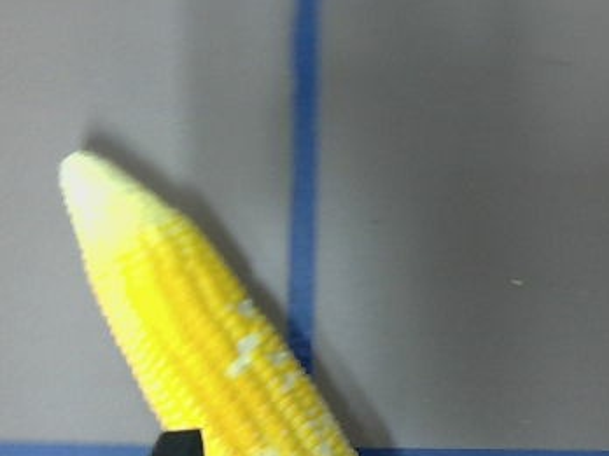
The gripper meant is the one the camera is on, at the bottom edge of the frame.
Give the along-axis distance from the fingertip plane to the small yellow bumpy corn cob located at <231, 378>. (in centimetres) 12.4
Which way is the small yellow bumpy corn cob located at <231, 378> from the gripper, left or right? left
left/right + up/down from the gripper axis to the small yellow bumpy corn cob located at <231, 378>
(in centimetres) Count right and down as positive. (-6.7, 3.7)
